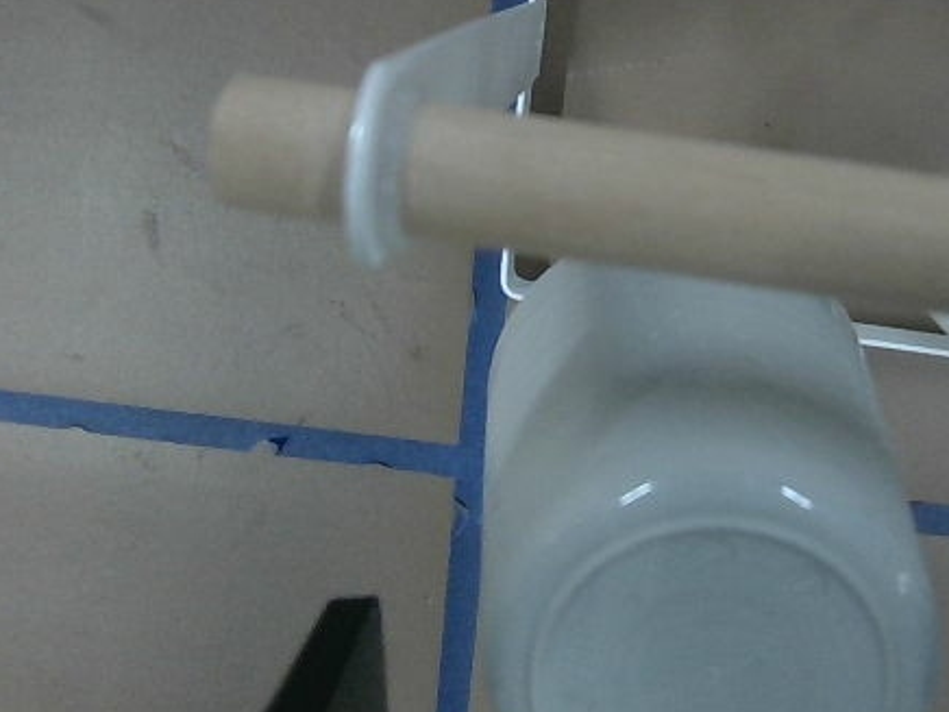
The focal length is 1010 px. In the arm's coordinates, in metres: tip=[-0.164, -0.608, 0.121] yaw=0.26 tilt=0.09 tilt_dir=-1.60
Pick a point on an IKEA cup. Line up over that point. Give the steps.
IKEA cup: at (706, 597)
Spot straight below the gripper: (684, 616)
Offset right in the image ~ 0.001 m
Offset up in the image ~ 0.024 m
Image right, in the arm's axes = (cos(yaw), sin(yaw)) = (cos(0.26), sin(0.26)) = (0.966, 0.257)
Image up, in the arm's axes = (-sin(yaw), cos(yaw)) = (-0.257, 0.966)
Move = offset right * image right + offset up * image up = 0.001 * (0.966, 0.257) + 0.024 * (-0.257, 0.966) = (-0.005, 0.023) m
New position = tip + move = (-0.164, -0.608) + (-0.005, 0.023) = (-0.169, -0.585) m
Length of the move = sqrt((-0.005)**2 + 0.023**2) = 0.024 m
Lined up before the move (within 0.02 m)? 0.024 >= 0.02, so no
